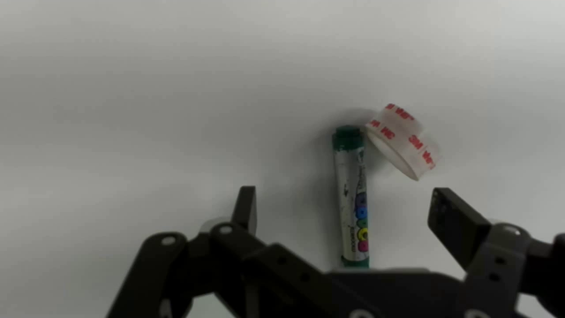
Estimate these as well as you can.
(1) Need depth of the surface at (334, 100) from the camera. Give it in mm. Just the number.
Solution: 199
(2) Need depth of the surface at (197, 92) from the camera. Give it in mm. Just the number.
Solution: 189
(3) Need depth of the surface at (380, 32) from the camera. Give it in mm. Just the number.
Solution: 192
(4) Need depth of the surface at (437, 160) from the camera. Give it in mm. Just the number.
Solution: 174
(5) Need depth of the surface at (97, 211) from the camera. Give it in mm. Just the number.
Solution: 199
